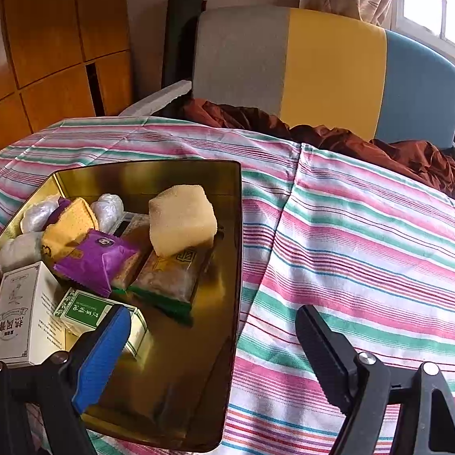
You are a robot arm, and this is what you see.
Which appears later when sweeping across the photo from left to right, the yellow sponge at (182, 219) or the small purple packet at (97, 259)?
the yellow sponge
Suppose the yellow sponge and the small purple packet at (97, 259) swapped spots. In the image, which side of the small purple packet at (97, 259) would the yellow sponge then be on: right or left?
left
